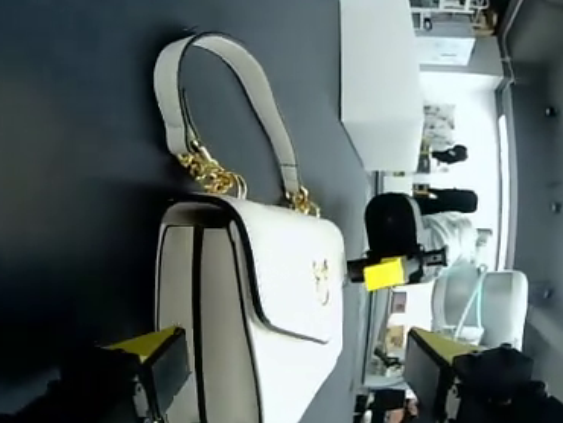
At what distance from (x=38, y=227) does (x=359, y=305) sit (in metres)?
0.872

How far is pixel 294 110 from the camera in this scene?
338mm

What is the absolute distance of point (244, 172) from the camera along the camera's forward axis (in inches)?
9.47

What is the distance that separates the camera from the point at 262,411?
128 mm

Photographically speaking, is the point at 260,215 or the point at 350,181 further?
the point at 350,181

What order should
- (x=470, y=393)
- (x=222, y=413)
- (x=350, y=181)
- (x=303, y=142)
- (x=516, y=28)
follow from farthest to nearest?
1. (x=516, y=28)
2. (x=350, y=181)
3. (x=303, y=142)
4. (x=222, y=413)
5. (x=470, y=393)

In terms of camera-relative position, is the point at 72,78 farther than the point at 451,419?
Yes

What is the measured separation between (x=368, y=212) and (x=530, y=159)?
4.761 meters

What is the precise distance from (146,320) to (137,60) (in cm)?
12.9

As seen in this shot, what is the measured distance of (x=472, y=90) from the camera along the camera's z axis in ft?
14.688

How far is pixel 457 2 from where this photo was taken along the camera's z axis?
2.787 meters

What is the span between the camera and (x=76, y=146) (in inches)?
4.28

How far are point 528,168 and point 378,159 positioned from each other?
4469 millimetres

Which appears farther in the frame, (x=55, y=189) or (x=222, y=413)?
(x=222, y=413)

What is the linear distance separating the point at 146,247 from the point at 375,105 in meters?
0.497

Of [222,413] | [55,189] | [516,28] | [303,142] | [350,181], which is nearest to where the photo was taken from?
[55,189]

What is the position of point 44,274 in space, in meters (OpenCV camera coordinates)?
(-0.089, 0.023, 0.095)

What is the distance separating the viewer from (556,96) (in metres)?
2.755

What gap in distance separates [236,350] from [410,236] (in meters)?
0.300

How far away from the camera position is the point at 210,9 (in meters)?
0.184

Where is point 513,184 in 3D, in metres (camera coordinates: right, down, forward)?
(3.564, -0.446, 4.028)

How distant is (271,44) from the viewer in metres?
0.278

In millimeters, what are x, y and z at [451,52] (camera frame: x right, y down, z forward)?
(2463, -2376, 3855)
